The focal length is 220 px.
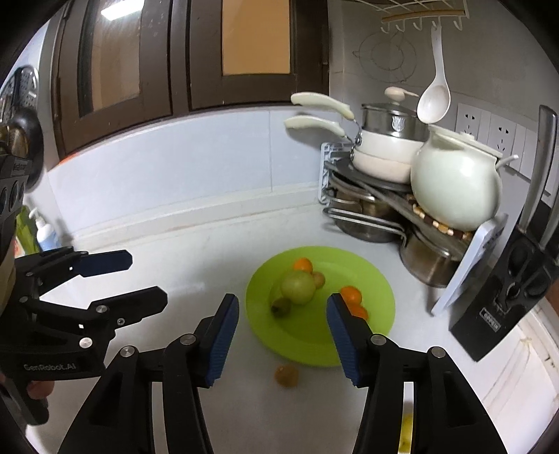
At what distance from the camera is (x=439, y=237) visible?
0.234 m

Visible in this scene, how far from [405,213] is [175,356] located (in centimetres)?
32.7

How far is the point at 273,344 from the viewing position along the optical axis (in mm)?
239

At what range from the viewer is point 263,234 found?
456mm

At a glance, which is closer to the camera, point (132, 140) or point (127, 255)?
point (127, 255)

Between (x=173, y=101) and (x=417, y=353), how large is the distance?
572 millimetres

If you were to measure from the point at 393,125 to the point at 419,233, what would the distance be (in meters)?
0.200

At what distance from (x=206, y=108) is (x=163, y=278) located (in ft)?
1.264

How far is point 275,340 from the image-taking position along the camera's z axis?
0.245 m

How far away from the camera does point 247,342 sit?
258mm

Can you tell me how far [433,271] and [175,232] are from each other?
54.7cm

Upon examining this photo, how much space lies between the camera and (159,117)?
0.387m

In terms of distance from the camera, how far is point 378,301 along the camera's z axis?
0.952ft

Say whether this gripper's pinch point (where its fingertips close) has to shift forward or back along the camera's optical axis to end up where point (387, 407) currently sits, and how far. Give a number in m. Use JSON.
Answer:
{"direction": "back", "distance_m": 0.087}

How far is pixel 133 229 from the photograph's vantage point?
43.5 cm

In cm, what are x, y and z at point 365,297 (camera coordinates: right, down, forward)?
(12.8, 8.8, 30.7)

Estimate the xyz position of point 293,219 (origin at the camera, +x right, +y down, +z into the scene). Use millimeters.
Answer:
(27, -47, 506)

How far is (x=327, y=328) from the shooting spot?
0.269 m

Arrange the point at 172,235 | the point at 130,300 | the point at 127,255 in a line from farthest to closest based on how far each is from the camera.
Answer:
the point at 172,235 → the point at 127,255 → the point at 130,300

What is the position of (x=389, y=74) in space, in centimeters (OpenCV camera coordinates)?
(24.2, -37.4, 33.5)

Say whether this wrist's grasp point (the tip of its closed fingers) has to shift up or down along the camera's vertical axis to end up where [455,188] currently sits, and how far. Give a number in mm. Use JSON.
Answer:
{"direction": "up", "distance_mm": 100}

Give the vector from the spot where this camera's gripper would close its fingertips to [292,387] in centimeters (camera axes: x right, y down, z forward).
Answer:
(1.0, 13.5, 7.8)

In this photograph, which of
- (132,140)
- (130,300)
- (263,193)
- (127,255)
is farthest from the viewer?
(263,193)

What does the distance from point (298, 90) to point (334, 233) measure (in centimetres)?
37.2

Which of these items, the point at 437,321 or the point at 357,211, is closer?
the point at 437,321

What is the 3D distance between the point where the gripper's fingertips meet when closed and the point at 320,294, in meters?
0.203

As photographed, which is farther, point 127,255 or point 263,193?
point 263,193
